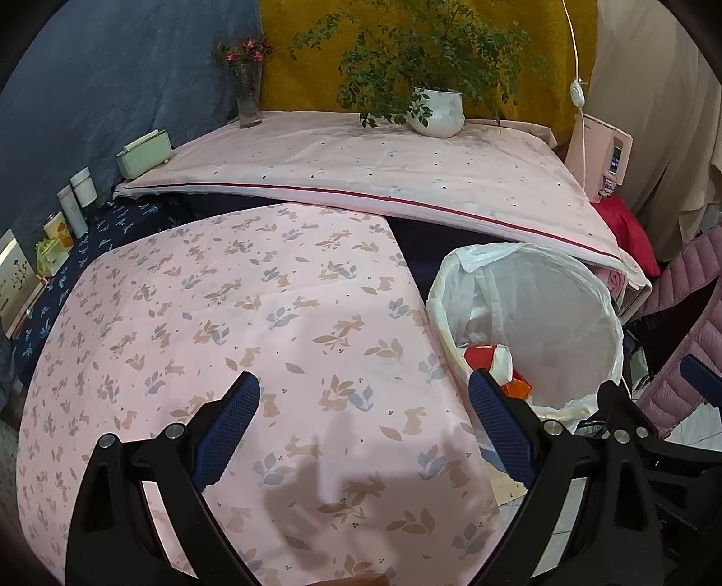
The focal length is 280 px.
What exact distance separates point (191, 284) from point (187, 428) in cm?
31.7

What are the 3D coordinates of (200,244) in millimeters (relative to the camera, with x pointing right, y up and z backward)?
(-261, 78, -390)

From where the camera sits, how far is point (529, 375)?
394 millimetres

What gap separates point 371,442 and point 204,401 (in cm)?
15.6

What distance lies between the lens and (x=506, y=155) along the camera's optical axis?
1.890ft

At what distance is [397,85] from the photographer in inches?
24.26

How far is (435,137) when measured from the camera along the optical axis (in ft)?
2.120

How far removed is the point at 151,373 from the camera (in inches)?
9.09

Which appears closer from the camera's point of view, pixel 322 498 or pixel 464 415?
pixel 322 498

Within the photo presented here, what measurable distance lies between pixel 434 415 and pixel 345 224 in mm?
293

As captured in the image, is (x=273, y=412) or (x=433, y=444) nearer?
(x=433, y=444)

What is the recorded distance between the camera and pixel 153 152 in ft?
2.061

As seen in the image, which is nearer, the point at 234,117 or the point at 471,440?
the point at 471,440

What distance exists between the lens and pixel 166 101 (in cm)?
67.1

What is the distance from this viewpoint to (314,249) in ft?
1.197

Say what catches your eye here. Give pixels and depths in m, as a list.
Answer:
- pink rabbit-print cloth (226,316): 0.287 m

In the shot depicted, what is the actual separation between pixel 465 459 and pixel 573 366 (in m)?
0.256

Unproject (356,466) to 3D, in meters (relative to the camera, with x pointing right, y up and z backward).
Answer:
(-0.004, -0.131, -0.181)
